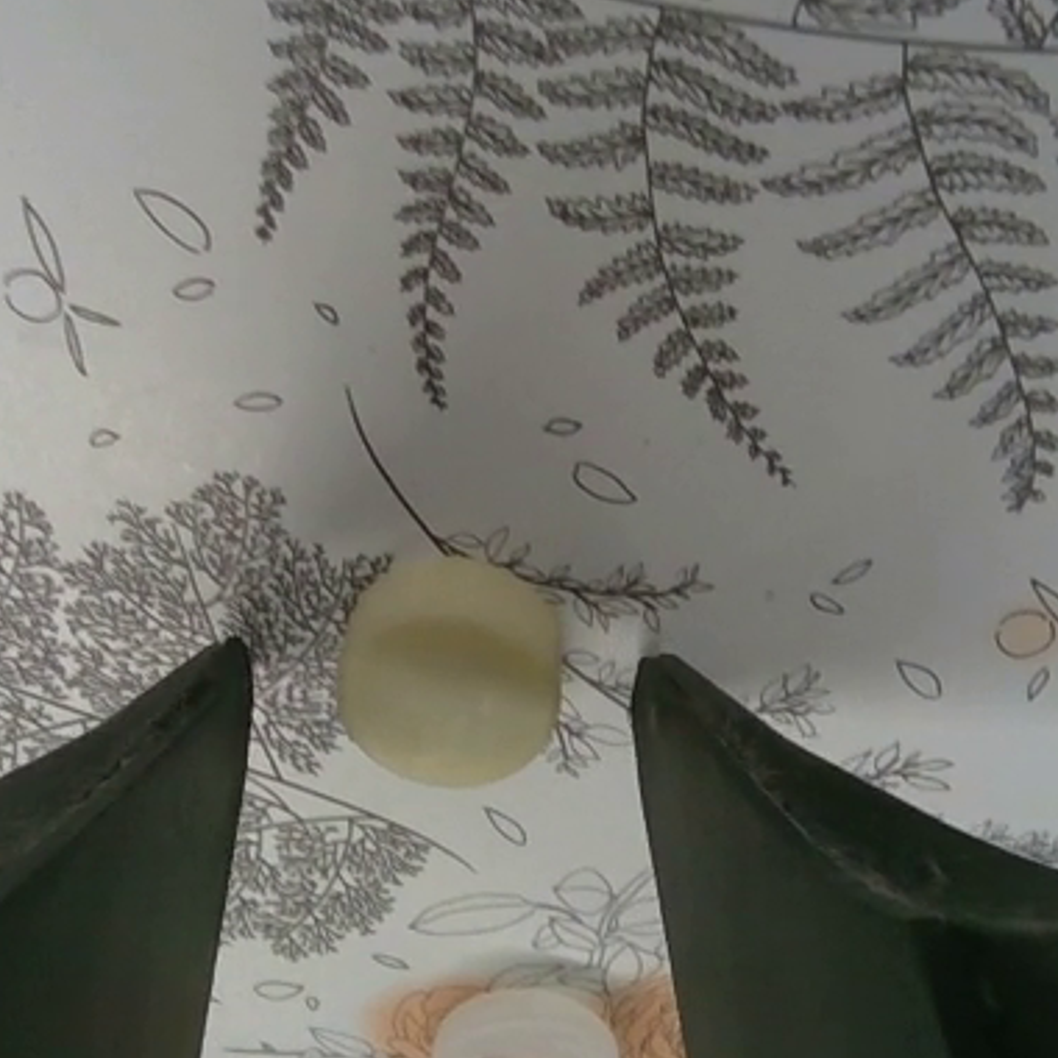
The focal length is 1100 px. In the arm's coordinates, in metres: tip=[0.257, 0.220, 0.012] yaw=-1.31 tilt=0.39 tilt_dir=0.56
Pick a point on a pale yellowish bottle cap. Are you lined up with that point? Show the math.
Pale yellowish bottle cap: pixel (449, 669)
Going straight down, the gripper lands at: (440, 670)
Offset right in the picture ≈ 0.003 m
Offset up in the picture ≈ 0.007 m
Picture right, in the arm's axes = (cos(yaw), sin(yaw)) = (cos(-1.31), sin(-1.31)) = (0.258, -0.966)
Picture up, in the arm's axes = (-sin(yaw), cos(yaw)) = (0.966, 0.258)
Move = offset right * picture right + offset up * picture up = 0.003 * (0.258, -0.966) + 0.007 * (0.966, 0.258) = (0.008, -0.001) m
Goal = tip + move = (0.257, 0.220) + (0.008, -0.001) = (0.265, 0.219) m
Length of the move = sqrt(0.008^2 + (-0.001)^2) = 0.008 m
Lined up (within 0.02 m)? 0.008 < 0.02, so yes
